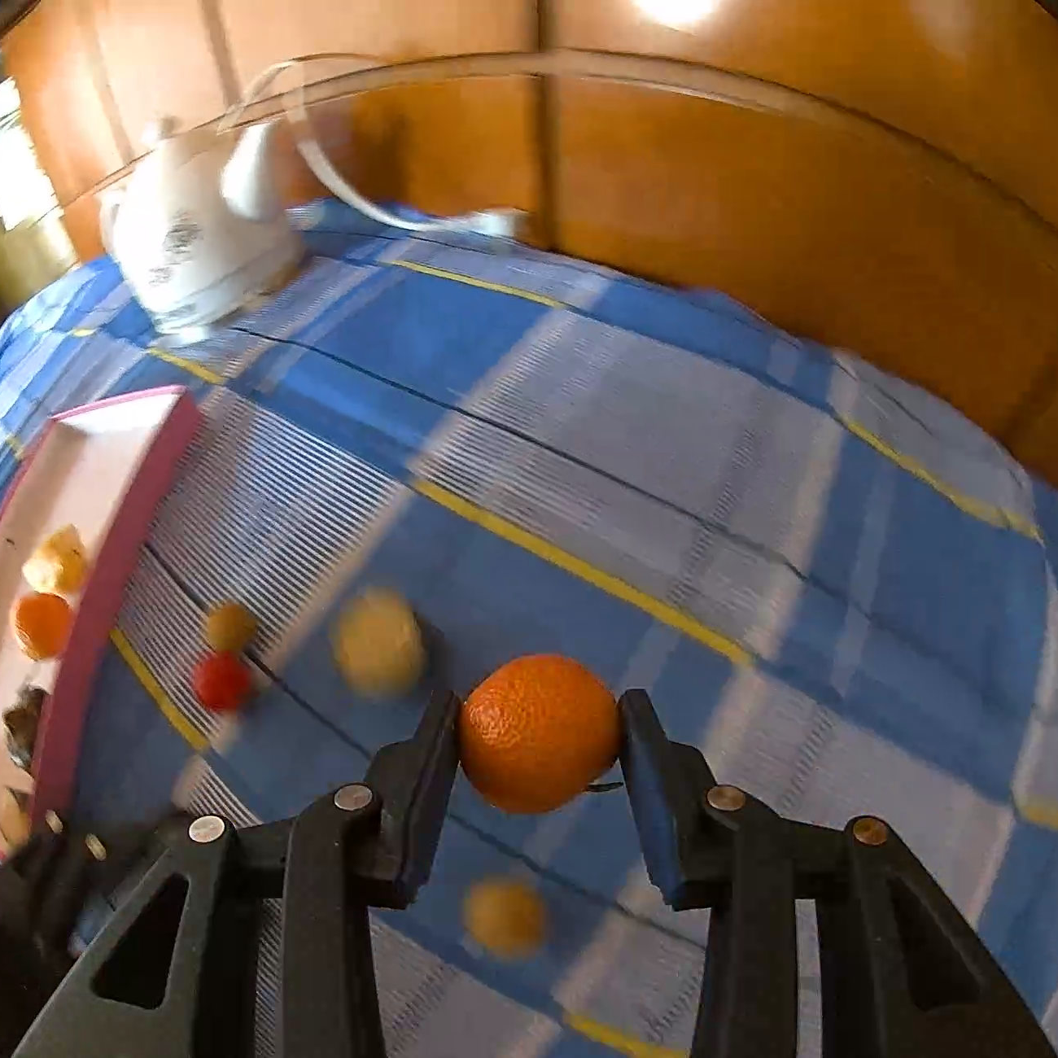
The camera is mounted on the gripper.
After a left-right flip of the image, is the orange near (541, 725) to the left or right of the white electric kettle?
left
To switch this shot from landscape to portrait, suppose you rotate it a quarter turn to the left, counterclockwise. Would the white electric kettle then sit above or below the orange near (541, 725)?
below
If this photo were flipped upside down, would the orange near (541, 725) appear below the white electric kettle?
no
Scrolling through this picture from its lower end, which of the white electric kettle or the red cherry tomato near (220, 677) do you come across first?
the red cherry tomato
